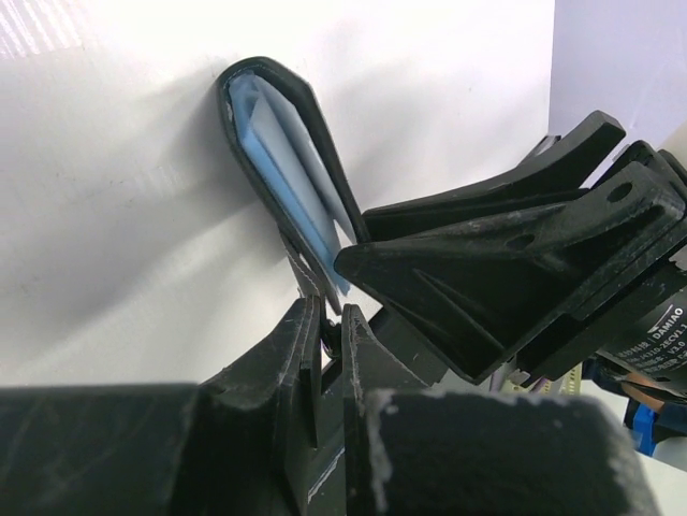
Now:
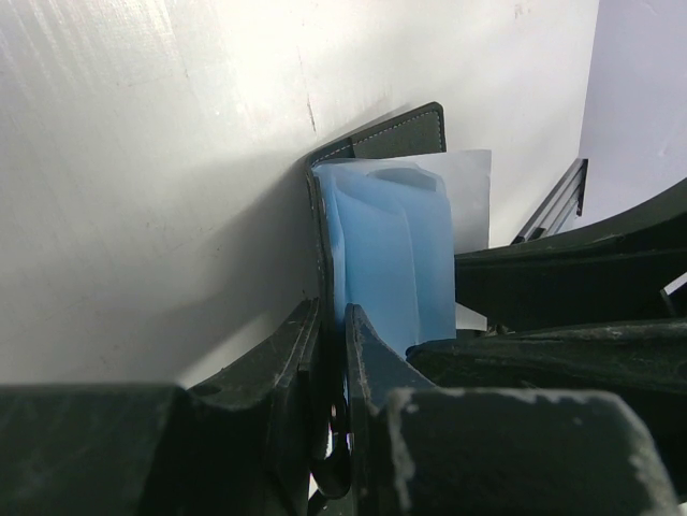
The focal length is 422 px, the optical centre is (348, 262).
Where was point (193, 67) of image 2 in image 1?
[91, 38]
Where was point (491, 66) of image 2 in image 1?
[424, 42]
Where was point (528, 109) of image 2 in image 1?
[477, 85]
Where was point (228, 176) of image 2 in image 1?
[136, 136]
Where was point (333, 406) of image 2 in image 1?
moved
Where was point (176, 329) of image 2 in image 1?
[94, 269]
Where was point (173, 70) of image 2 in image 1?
[70, 40]
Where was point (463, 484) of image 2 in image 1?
on the gripper
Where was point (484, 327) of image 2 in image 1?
hidden
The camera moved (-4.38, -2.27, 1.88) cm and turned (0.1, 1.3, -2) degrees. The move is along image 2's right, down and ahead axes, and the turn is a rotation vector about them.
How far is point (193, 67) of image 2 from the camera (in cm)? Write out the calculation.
In image 1: (91, 38)
Lens distortion: small
With the camera's turn undone = (91, 38) rotated by (-0.1, -1.3, 2) degrees = (86, 27)
Parallax in x = 86 − 193 = -107 px
Pixels from centre = 86 − 348 = -262 px
Depth = (focal length × move right − pixels from centre × move ahead) / parallax = (422 × (-4.38) − (-262) × 1.88) / (-107) = (-1848.36 − (-492.56)) / (-107) = -1355.8 / (-107) = 12.7 cm
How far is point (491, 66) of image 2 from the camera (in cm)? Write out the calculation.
In image 1: (424, 42)
Lens distortion: small
With the camera's turn undone = (424, 42) rotated by (-0.1, -1.3, 2) degrees = (422, 46)
Parallax in x = 422 − 491 = -69 px
Pixels from centre = 422 − 348 = 74 px
Depth = (focal length × move right − pixels from centre × move ahead) / parallax = (422 × (-4.38) − 74 × 1.88) / (-69) = (-1848.36 − 139.12) / (-69) = -1987.48 / (-69) = 28.8 cm
